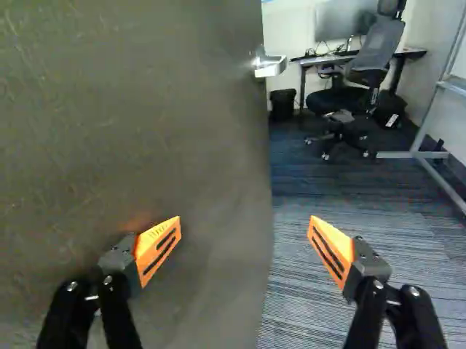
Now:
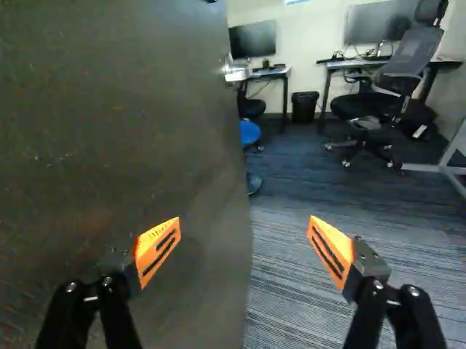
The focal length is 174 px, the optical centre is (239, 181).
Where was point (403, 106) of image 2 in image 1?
[372, 98]
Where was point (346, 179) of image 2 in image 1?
[326, 172]
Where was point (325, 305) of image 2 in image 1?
[313, 296]
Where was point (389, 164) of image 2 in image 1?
[365, 154]
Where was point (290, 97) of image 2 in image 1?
[268, 95]
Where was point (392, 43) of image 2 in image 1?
[360, 37]
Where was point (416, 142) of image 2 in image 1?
[389, 130]
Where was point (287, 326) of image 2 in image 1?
[276, 321]
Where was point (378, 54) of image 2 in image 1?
[348, 49]
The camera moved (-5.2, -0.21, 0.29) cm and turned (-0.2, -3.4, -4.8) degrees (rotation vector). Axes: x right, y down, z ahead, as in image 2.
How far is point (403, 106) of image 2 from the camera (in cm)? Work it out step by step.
In image 1: (372, 98)
Lens distortion: small
With the camera's turn undone = (372, 98) rotated by (0.2, 3.4, 4.8) degrees = (396, 105)
Shift in x = 396 - 403 = -7 px, too small to triangulate
Estimated depth: about 129.3 cm
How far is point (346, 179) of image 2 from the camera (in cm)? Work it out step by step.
In image 1: (326, 172)
Lens distortion: small
With the camera's turn undone = (326, 172) rotated by (0.2, 3.4, 4.8) degrees = (340, 179)
Shift in x = 340 - 346 = -6 px, too small to triangulate
Estimated depth: about 153.4 cm
